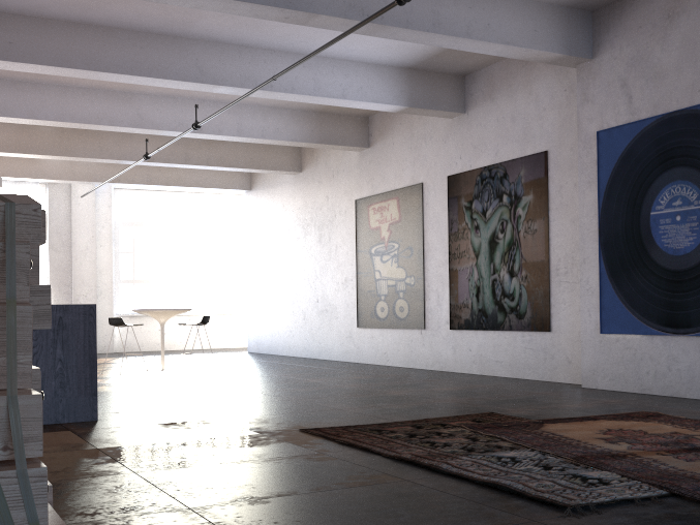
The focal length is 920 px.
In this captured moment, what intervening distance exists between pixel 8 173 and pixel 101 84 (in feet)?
19.9

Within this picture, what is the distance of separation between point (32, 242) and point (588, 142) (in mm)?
7578

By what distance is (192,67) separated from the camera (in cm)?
1070

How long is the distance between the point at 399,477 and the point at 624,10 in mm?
6209

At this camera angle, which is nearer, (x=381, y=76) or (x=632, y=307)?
(x=632, y=307)

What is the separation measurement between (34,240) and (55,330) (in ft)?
16.5

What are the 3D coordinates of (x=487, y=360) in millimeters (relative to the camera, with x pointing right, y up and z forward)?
(1767, -1257, 11644)

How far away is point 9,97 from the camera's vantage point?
41.6ft

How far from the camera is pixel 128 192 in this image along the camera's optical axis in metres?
22.0

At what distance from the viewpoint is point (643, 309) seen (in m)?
8.71

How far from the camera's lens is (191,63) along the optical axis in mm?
10700

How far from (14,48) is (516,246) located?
19.3 feet

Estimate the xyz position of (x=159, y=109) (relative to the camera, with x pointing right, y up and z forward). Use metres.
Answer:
(-2.66, 2.16, 13.49)

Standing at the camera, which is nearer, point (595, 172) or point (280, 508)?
point (280, 508)

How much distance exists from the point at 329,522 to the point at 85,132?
43.5 ft

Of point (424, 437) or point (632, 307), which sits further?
point (632, 307)

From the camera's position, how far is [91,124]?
43.0 feet

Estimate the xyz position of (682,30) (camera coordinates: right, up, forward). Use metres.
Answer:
(3.09, 2.17, 8.32)

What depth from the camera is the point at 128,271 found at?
2192 centimetres

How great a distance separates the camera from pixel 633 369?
8.84 meters

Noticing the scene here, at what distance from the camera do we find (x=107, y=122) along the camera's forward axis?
519 inches

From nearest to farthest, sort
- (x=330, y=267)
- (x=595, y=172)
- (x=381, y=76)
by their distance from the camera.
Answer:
(x=595, y=172) < (x=381, y=76) < (x=330, y=267)

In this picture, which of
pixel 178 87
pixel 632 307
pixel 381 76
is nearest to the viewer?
pixel 632 307
